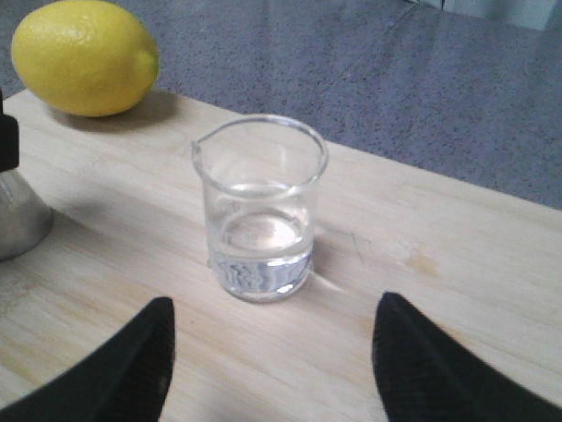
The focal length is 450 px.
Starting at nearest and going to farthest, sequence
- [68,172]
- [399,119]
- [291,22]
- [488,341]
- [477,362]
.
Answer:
[477,362], [488,341], [68,172], [399,119], [291,22]

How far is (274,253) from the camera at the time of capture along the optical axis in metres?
0.175

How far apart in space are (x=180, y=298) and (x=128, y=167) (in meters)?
0.097

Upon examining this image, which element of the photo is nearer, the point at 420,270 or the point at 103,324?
the point at 103,324

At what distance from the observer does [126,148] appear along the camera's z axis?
26.5cm

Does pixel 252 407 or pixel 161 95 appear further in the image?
pixel 161 95

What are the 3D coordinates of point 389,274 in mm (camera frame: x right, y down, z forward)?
(48, 28, 200)

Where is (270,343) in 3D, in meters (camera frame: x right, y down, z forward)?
(-0.004, 0.051, 0.175)

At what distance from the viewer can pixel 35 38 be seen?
0.803ft

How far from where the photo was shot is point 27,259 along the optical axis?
20.3 cm

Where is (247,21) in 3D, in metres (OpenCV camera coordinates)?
(-0.034, -0.195, 0.465)

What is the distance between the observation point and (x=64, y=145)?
0.868ft

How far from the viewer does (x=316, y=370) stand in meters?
0.166

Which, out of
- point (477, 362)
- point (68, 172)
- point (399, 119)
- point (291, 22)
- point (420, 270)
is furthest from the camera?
point (291, 22)

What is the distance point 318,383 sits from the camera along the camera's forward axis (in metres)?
0.163

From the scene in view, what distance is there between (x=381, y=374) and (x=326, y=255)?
9.8 cm

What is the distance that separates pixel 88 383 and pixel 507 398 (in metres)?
0.066

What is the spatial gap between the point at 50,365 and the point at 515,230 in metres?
0.211

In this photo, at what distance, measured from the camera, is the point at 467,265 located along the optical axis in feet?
0.673

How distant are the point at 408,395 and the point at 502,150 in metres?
0.259

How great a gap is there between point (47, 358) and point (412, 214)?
17.2 cm

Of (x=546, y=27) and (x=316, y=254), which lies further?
(x=546, y=27)

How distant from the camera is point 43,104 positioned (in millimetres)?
295
